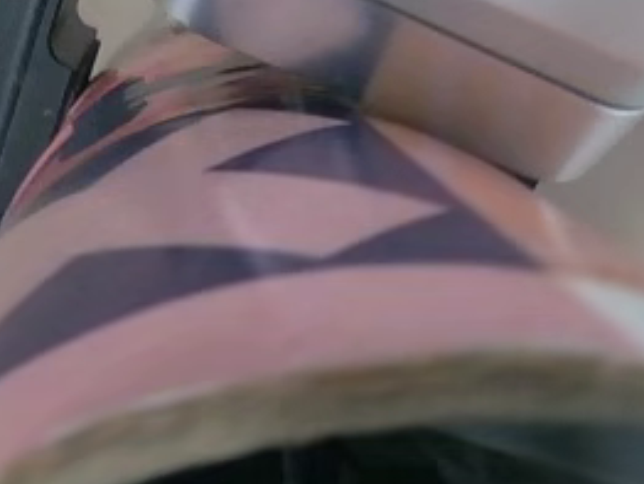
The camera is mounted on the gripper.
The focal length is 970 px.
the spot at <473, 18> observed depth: 0.07 metres.
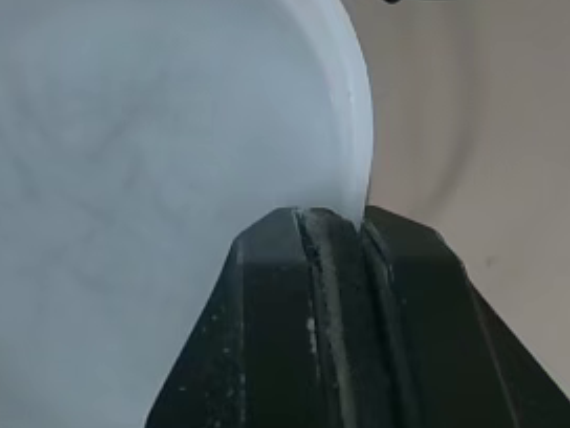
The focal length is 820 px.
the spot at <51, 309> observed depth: 0.11 metres.
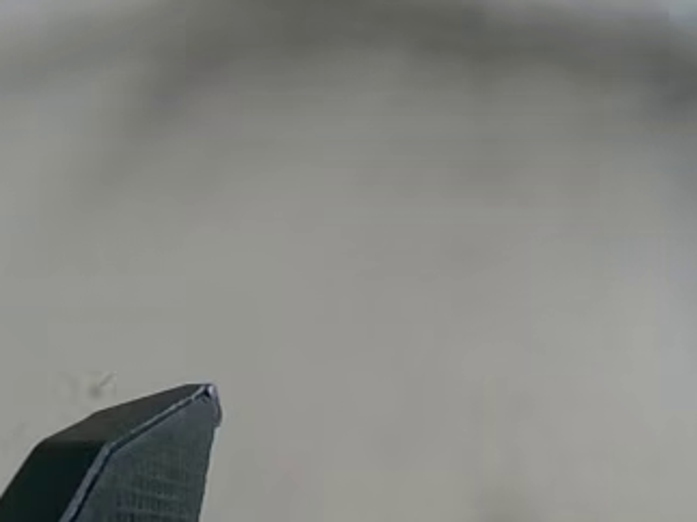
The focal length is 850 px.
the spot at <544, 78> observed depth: 0.32 metres.
